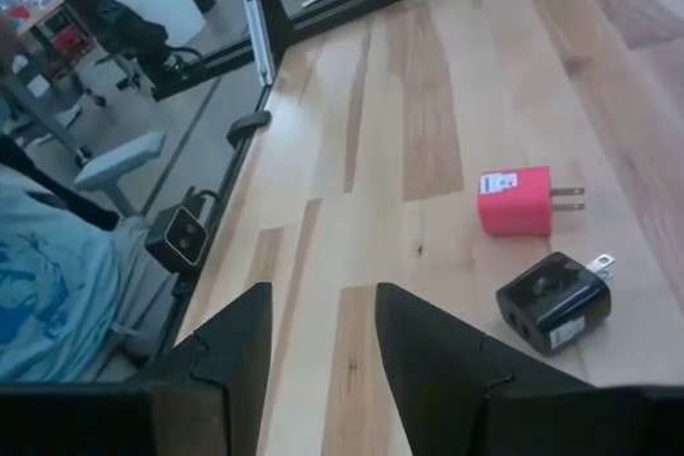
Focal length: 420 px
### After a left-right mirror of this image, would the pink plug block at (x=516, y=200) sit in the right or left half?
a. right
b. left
b

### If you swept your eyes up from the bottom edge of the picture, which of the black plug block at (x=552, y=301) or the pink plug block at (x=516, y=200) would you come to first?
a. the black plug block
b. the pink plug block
a

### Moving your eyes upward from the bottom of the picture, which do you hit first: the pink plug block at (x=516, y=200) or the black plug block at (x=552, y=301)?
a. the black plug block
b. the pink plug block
a

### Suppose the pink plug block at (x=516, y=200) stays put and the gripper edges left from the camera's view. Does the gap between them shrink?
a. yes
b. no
b

